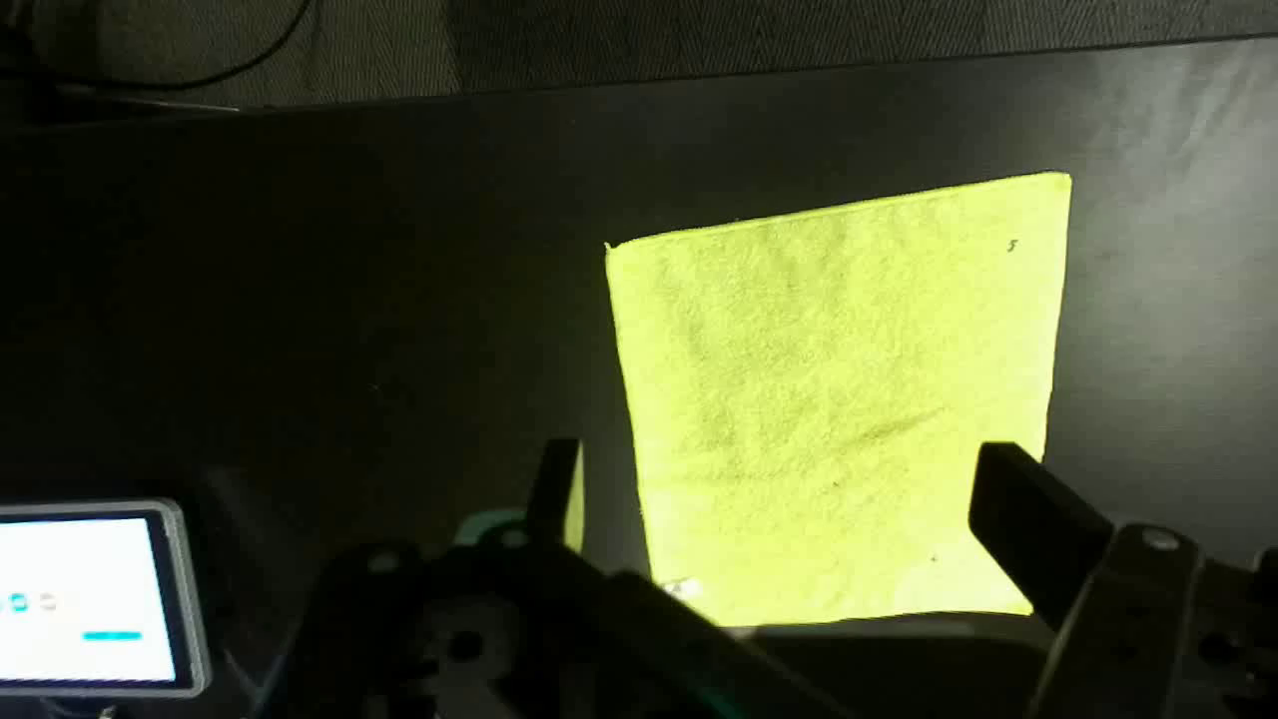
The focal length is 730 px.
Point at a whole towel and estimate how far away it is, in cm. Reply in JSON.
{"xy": [833, 379], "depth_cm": 55.8}
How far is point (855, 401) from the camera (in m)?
0.563
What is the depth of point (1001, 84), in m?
0.462
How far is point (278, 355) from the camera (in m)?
0.618
